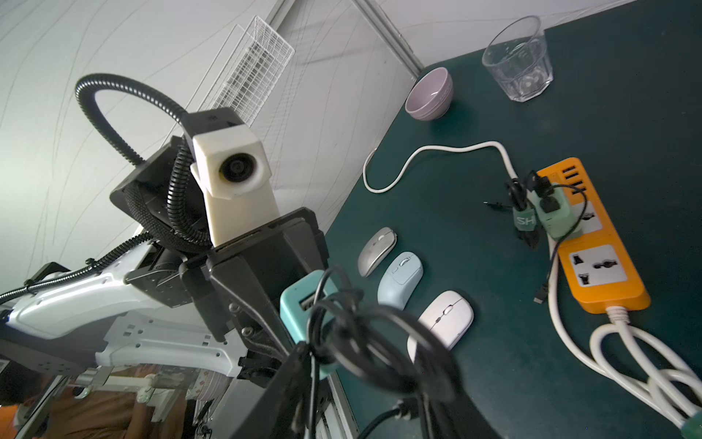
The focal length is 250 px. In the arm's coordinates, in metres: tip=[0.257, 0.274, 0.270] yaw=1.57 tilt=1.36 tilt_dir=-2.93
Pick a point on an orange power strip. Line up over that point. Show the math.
Orange power strip: at (603, 278)
Spot straight below the gripper: (563, 434)
Gap right in the image ≈ 0.093 m
Gap up in the image ≈ 0.094 m
Image right, in the arm's axes = (cos(yaw), sin(yaw)) = (cos(1.57), sin(1.57)) = (0.001, 1.000)
Image up, in the arm's axes = (-sin(yaw), cos(yaw)) = (-1.000, 0.001)
Move = gap right * image right + gap up * image up = 0.093 * (0.001, 1.000) + 0.094 * (-1.000, 0.001) = (-0.094, 0.093) m
Goal = tip + move = (0.257, 0.274) + (-0.094, 0.093) = (0.163, 0.367) m
Distance to move = sqrt((-0.094)^2 + 0.093^2) = 0.132 m
Lined up to begin with (within 0.02 m)? 0.132 >= 0.02, so no
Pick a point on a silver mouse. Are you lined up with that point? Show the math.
Silver mouse: at (384, 241)
Spot straight below the gripper: (563, 434)
Gap right in the image ≈ -0.164 m
Gap up in the image ≈ 0.293 m
Image right, in the arm's axes = (cos(yaw), sin(yaw)) = (cos(1.57), sin(1.57)) = (0.001, 1.000)
Image up, in the arm's axes = (-sin(yaw), cos(yaw)) = (-1.000, 0.001)
Move = gap right * image right + gap up * image up = -0.164 * (0.001, 1.000) + 0.293 * (-1.000, 0.001) = (-0.293, -0.164) m
Goal = tip + move = (0.257, 0.274) + (-0.293, -0.164) = (-0.036, 0.110) m
Distance to move = sqrt((-0.293)^2 + (-0.164)^2) = 0.336 m
Lined up (within 0.02 m)? 0.336 >= 0.02, so no
